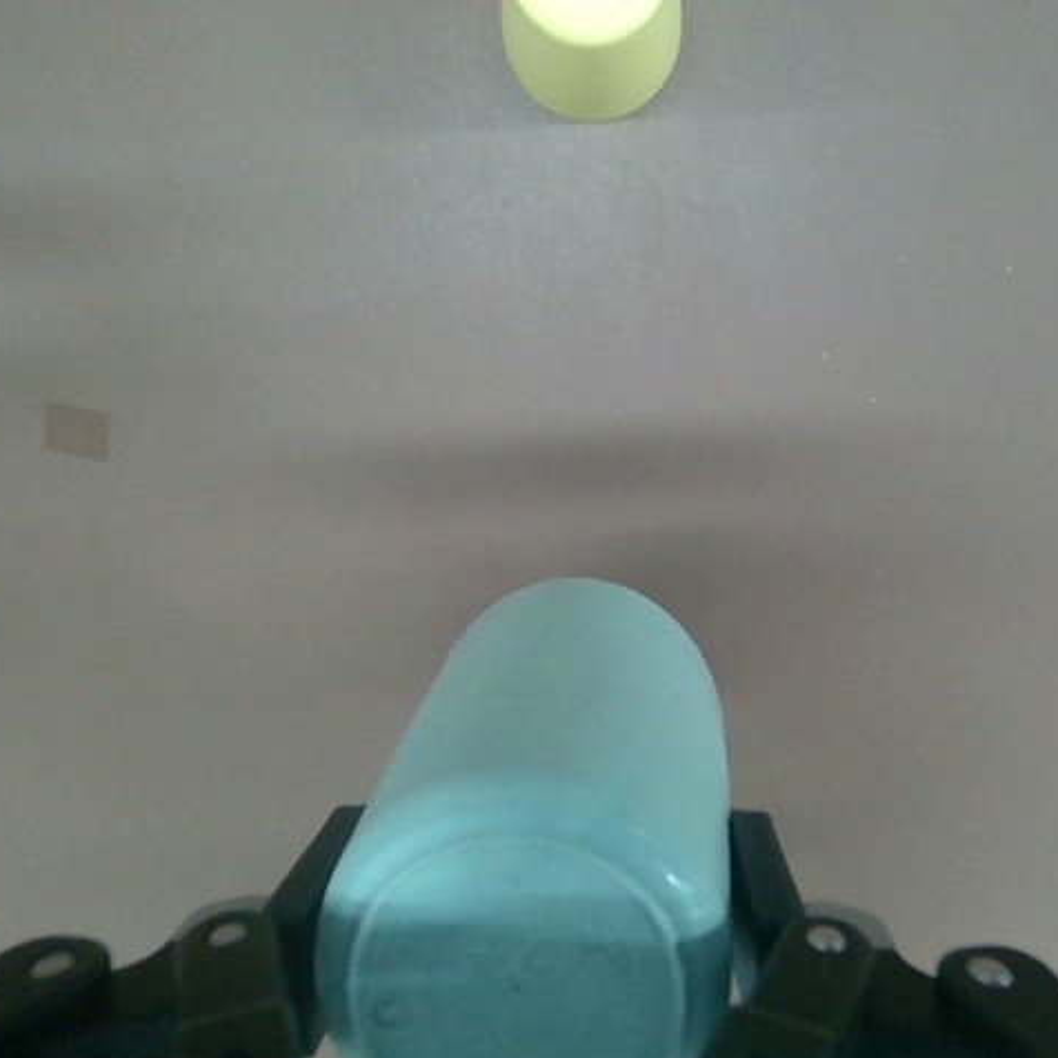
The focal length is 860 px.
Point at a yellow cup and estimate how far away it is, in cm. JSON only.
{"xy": [592, 56], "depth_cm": 30.3}
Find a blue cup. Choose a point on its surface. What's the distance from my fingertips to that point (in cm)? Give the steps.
Where the fingertips would meet: pixel (557, 850), depth ~ 16.4 cm
Blue cup: pixel (527, 899), depth ~ 11.0 cm
Ahead = object depth - fingertip depth = 11.0 - 16.4 = -5.4 cm
Right of the fingertips ~ 0.0 cm
Down from the fingertips ~ -1.3 cm
Straight-line distance = sqrt(ahead**2 + right**2 + down**2) = sqrt((-5.4)**2 + 0.0**2 + (-1.3)**2) = 5.6 cm
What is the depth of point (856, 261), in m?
0.389
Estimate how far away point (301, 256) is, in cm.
38.5
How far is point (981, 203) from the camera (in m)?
0.383
